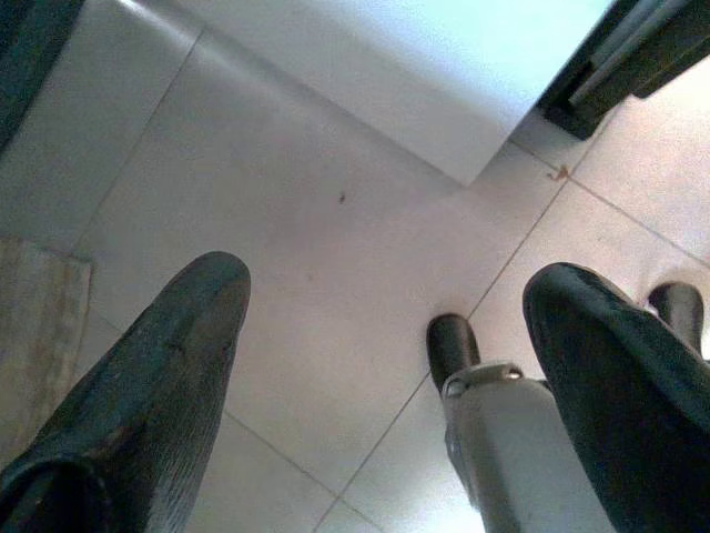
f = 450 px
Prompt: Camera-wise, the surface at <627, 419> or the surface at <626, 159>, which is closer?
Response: surface at <627, 419>

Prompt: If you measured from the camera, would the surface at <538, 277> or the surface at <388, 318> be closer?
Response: surface at <538, 277>

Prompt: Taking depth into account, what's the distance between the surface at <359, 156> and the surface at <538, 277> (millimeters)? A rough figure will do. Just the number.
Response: 559

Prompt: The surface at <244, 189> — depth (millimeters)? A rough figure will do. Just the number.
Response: 664

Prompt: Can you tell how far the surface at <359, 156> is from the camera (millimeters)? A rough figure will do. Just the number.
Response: 636

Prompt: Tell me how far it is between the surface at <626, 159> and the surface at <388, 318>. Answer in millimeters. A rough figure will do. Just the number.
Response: 382

